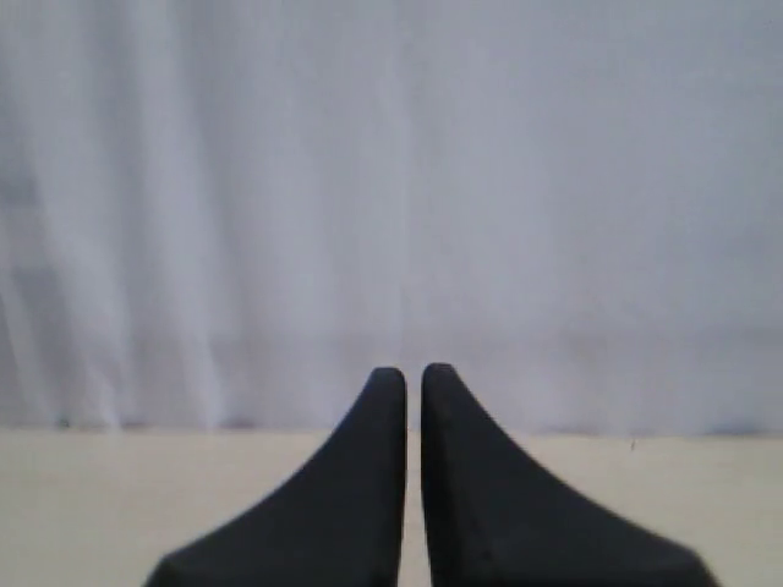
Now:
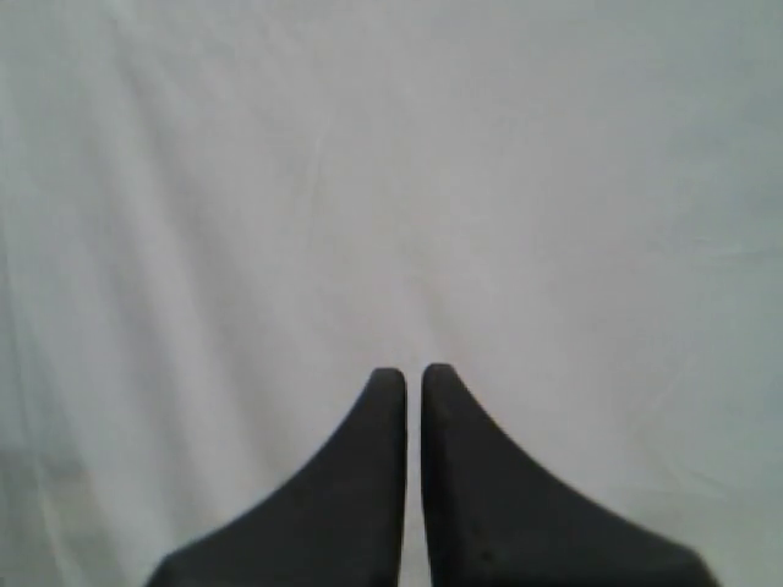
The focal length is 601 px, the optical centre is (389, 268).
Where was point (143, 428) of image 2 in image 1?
[97, 164]
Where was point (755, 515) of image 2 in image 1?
[660, 354]
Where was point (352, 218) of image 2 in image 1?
out of view
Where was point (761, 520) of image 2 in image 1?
[664, 360]
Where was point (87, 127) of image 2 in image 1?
out of view
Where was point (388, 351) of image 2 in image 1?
[359, 133]
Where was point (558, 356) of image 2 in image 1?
[522, 170]
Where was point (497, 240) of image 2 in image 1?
[493, 36]
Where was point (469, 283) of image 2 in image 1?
[455, 77]
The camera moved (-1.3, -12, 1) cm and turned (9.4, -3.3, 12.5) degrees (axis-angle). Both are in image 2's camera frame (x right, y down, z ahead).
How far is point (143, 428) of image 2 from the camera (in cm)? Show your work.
Match in image 1: (97, 164)
Lens distortion: small
Corrected for the turn = (97, 164) rotated by (-9.4, 3.3, -12.5) degrees = (136, 324)
Parallax in y = 324 - 428 = -104 px
Pixels from centre = 324 - 268 = 56 px
Depth = (focal length * move down - pixels from centre * move ahead) / parallax = (601 * (-12) - 56 * 1) / (-104) = (-7212 - 56) / (-104) = -7268 / (-104) = 69.9 cm
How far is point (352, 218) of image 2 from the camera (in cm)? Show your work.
Match in image 1: out of view, so can't triangulate
Depth by eye: about 63.3 cm
